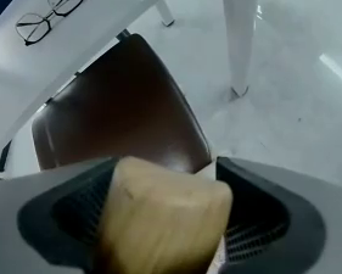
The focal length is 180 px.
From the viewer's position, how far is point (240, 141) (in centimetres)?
66.6

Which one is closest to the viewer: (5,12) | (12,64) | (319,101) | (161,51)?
(12,64)

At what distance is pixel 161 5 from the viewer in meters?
0.654

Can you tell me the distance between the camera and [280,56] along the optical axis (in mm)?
619

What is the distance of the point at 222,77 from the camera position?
0.697 m

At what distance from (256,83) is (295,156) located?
302 mm

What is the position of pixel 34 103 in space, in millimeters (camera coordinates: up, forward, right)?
(33, 222, -190)

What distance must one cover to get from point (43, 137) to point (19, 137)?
3.189ft

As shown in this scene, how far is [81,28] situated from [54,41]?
0.054 m

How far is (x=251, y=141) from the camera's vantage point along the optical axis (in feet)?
2.142

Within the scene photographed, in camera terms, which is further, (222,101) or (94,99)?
(222,101)

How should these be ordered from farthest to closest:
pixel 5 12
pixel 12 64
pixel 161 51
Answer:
pixel 161 51 → pixel 5 12 → pixel 12 64

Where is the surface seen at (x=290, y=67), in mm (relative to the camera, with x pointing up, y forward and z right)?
(239, 607, 470)

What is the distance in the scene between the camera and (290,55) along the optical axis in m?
0.607

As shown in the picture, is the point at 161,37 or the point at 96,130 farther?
the point at 161,37

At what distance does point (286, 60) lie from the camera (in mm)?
612

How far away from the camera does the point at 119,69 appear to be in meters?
0.371

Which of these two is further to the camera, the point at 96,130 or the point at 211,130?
the point at 211,130

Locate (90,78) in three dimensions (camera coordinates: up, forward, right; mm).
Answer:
(129, 397, -192)

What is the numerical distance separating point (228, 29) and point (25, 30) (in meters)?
0.396

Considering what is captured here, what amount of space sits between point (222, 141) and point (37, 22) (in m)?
0.657

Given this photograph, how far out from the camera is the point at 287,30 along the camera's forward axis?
0.606 meters

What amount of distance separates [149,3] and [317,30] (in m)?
0.799
